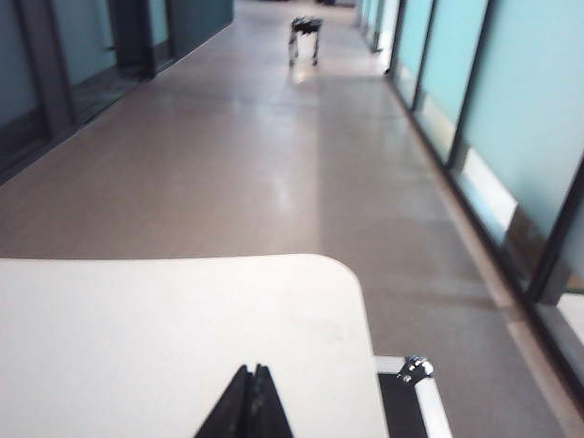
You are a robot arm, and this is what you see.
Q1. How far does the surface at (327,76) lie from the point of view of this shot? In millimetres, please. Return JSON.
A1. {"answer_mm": 4650}

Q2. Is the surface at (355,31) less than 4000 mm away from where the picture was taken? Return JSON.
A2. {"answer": false}

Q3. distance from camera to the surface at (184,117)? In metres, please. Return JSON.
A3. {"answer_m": 3.227}

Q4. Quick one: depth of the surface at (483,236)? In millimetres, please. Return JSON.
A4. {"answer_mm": 1945}

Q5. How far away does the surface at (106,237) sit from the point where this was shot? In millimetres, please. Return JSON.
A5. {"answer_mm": 1817}

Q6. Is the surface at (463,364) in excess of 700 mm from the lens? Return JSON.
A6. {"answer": true}

